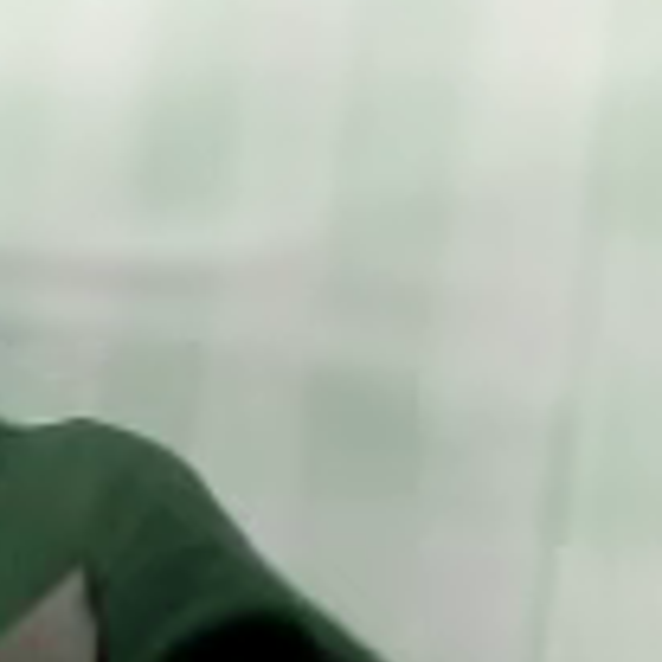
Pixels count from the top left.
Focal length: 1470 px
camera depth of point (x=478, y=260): 41.3 cm
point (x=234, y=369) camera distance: 44.9 cm
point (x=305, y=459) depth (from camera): 43.8 cm
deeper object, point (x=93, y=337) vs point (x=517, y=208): Point (x=93, y=337)
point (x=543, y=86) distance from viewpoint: 40.5 cm
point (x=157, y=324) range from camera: 46.2 cm
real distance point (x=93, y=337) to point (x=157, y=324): 2.6 cm
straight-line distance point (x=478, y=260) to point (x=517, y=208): 1.7 cm
